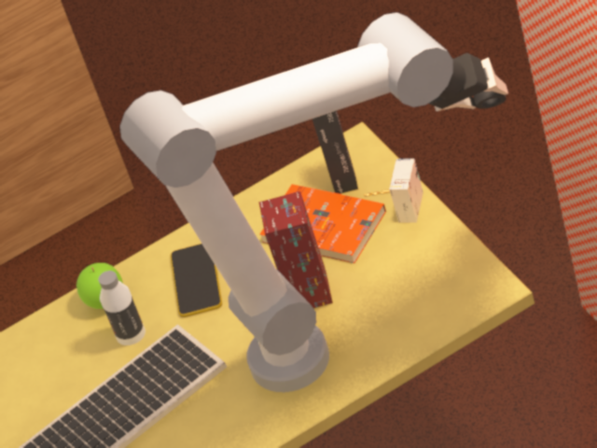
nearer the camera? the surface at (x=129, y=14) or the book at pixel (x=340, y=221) book at pixel (x=340, y=221)
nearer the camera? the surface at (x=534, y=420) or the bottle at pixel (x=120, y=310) bottle at pixel (x=120, y=310)
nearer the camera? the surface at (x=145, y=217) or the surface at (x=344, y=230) surface at (x=344, y=230)
